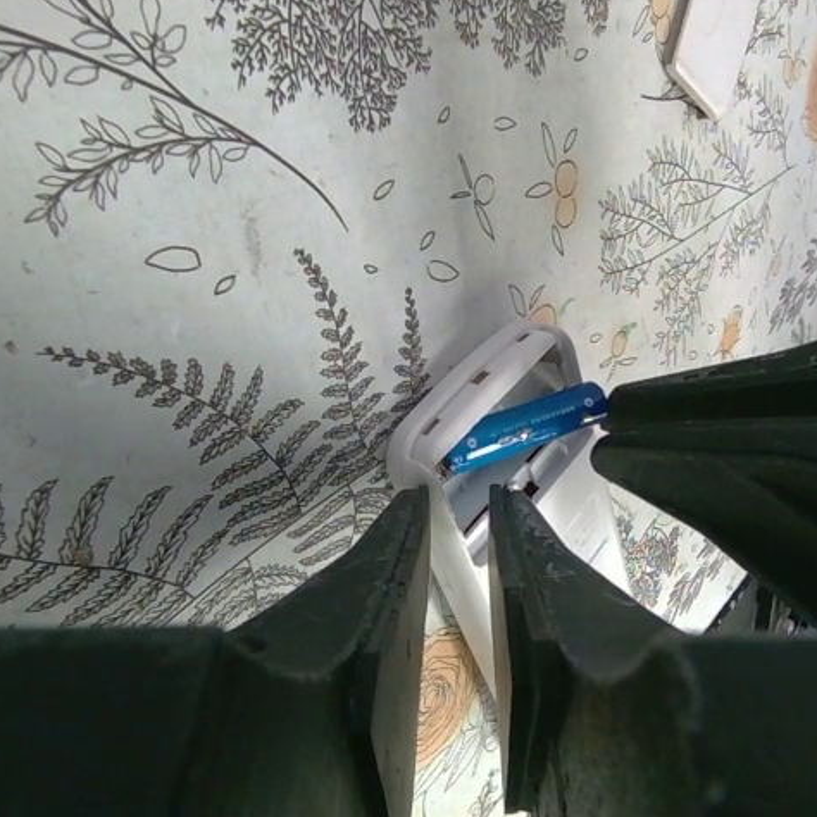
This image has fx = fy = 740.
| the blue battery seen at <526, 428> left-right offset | 1.3 centimetres to the right |
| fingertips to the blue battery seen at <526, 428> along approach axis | 2.0 centimetres |
